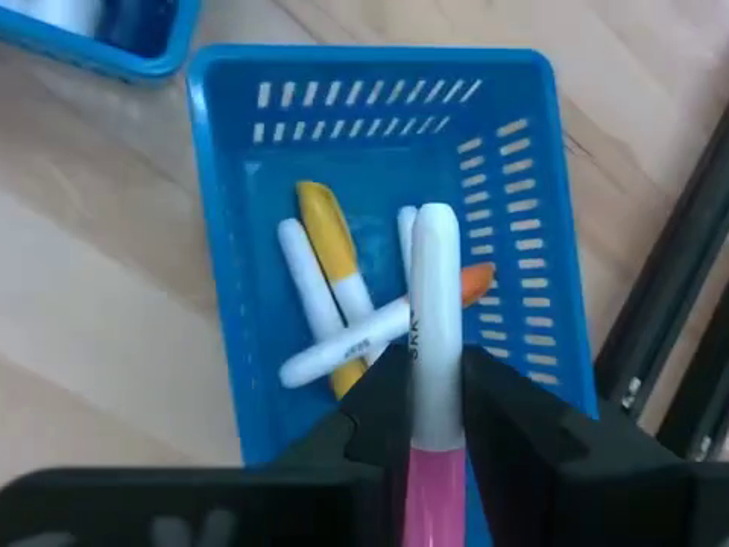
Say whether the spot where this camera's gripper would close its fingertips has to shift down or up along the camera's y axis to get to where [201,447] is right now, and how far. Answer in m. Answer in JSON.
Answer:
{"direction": "down", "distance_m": 0.044}

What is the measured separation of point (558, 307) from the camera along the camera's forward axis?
0.17m

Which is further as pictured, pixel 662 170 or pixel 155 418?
pixel 662 170

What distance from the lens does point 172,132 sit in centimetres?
18.0

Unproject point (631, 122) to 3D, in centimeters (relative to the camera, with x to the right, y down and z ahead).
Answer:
(13.4, -7.6, 24.1)

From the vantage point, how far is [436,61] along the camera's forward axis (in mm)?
148

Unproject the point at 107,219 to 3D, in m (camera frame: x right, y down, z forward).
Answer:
(-0.089, -0.019, 0.174)

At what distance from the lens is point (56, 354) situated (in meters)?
0.17

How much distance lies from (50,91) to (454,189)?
0.15 m

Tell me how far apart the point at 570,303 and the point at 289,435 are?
113 mm

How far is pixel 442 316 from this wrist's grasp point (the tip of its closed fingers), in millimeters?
14

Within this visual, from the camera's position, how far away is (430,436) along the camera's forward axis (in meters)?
0.10

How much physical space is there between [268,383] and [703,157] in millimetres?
247

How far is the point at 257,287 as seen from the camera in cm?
18.6

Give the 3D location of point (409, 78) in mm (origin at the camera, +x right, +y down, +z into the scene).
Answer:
(14, -61, 154)

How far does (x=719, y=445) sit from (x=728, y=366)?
39 mm

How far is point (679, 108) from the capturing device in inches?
9.85

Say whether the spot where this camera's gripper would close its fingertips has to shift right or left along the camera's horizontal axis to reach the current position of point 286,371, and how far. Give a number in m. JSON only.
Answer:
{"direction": "left", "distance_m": 0.043}

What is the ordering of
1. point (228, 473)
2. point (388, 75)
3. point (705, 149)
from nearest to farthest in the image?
point (228, 473), point (388, 75), point (705, 149)

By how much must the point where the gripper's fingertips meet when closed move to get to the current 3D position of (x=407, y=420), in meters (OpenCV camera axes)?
(-0.009, 0.005, -0.026)

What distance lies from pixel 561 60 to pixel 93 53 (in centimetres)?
19.8

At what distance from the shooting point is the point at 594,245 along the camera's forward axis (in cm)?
23.3

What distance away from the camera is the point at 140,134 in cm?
17.7

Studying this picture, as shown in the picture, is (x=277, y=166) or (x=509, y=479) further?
(x=277, y=166)

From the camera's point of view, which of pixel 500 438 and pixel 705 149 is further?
pixel 705 149

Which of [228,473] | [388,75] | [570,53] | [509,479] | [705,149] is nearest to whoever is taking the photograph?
[228,473]

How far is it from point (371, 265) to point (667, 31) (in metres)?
0.20
